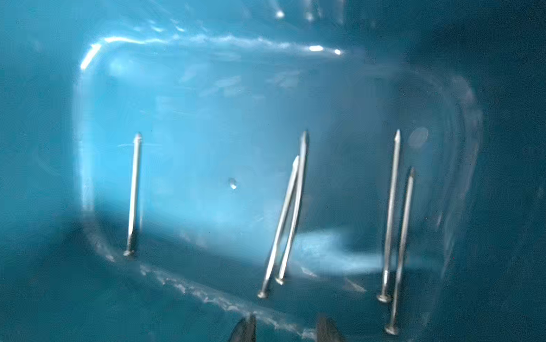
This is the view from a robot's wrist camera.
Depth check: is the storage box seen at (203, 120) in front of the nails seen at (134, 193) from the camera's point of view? Yes.
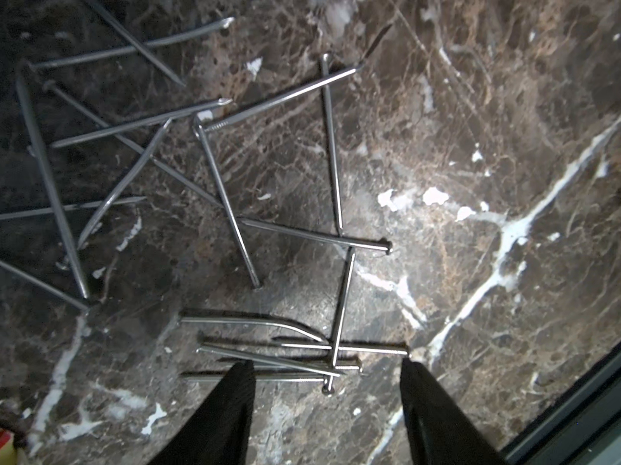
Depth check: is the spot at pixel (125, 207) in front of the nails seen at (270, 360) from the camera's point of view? Yes.
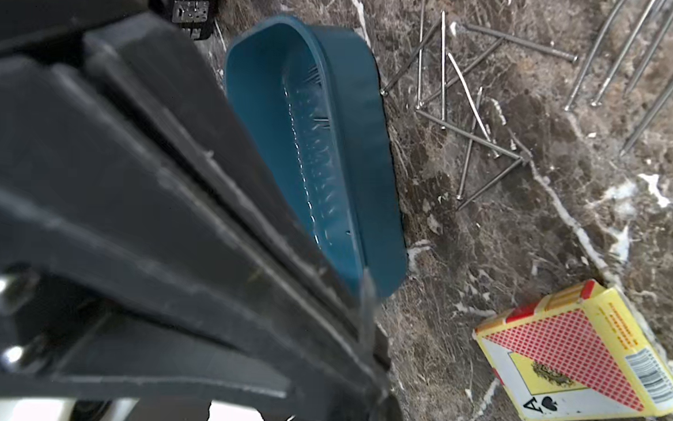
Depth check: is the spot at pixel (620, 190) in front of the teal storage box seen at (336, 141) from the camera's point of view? Yes.
